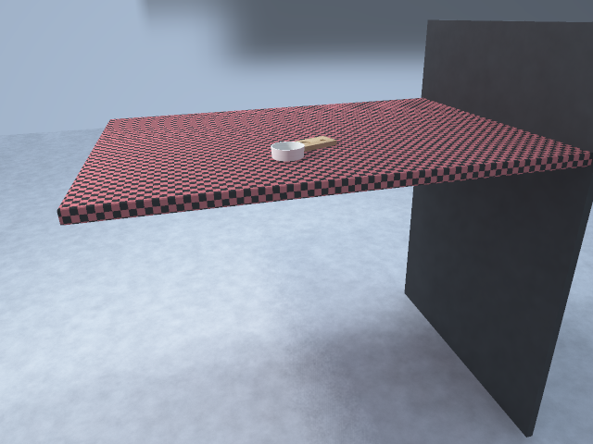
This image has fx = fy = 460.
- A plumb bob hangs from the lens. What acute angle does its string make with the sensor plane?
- 24°
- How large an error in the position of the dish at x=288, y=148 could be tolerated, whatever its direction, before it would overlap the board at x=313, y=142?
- 1.1cm
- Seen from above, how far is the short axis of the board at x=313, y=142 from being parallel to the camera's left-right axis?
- 56°
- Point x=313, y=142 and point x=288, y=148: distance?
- 6.8cm
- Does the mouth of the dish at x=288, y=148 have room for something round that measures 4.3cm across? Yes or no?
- Yes
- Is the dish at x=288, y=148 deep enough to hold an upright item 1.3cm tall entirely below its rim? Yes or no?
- Yes
